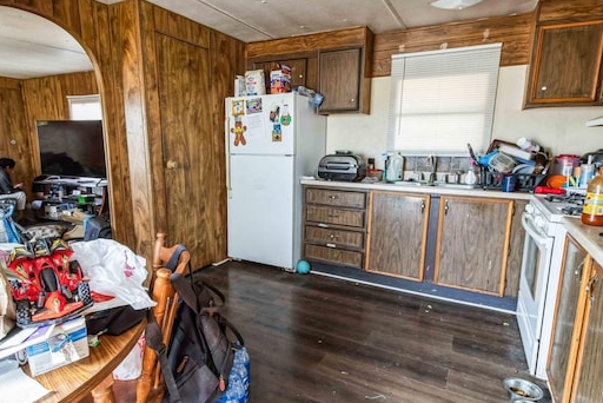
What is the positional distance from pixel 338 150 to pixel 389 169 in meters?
0.64

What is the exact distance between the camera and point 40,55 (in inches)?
172

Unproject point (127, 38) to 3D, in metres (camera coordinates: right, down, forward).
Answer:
(-1.37, -1.28, 2.77)

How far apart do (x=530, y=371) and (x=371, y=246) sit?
148 cm

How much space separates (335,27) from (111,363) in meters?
3.34

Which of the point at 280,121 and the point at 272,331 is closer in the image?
the point at 272,331

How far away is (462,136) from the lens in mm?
3343

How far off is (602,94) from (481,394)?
7.58 feet

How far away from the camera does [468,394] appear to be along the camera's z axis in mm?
1856

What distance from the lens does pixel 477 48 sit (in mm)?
3192

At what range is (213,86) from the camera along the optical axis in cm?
351

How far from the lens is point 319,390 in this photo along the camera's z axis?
72.9 inches

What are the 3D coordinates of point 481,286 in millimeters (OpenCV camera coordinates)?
(1428, 684, 2857)

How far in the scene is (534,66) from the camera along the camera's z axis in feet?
9.32

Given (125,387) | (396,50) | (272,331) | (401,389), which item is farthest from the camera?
(396,50)

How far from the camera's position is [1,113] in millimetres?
5580

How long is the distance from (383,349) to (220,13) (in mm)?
2912

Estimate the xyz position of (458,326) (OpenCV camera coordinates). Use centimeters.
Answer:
(113, 90, 256)

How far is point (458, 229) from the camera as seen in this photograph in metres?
2.89

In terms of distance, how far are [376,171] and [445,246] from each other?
3.53 feet

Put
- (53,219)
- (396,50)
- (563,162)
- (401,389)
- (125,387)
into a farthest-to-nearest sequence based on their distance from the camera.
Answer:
(53,219) → (396,50) → (563,162) → (401,389) → (125,387)

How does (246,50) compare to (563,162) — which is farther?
(246,50)

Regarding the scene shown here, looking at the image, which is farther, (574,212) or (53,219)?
(53,219)
